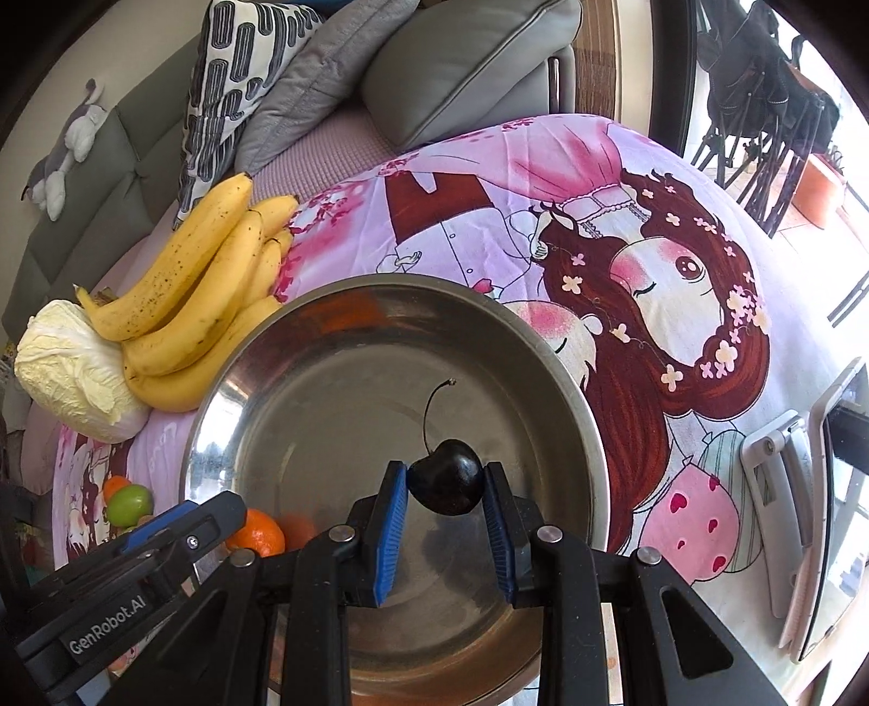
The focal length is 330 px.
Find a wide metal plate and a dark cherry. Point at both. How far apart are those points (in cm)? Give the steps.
Wide metal plate: at (300, 427), depth ≈ 19.0 cm
Dark cherry: at (448, 484), depth ≈ 11.0 cm
Offset in the image plane ≈ 8.9 cm
Depth offset = 19.0 - 11.0 = 8.0 cm
Distance = √(offset in the image plane² + depth offset²) = √(8.9² + 8.0²) = 12.0 cm
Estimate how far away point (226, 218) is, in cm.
17.5
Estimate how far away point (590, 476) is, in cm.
11.3
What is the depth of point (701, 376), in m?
0.14
